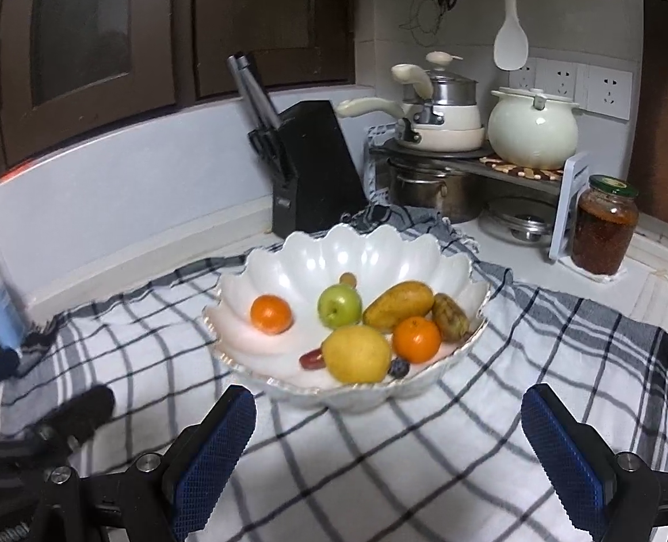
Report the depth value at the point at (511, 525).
181 mm

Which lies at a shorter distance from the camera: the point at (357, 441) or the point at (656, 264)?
the point at (357, 441)

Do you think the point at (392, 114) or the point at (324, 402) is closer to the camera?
the point at (324, 402)

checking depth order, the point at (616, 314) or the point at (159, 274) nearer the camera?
the point at (616, 314)

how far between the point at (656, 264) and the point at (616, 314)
249 mm

